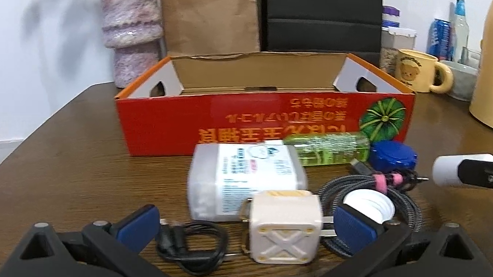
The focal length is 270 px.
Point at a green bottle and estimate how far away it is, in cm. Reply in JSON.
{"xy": [335, 148], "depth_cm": 25.5}
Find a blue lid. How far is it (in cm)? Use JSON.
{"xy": [388, 156], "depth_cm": 25.1}
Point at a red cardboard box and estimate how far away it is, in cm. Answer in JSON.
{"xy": [258, 97], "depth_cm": 26.0}
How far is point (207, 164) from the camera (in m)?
0.20
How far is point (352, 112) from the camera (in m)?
0.27
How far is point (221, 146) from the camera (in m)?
0.22
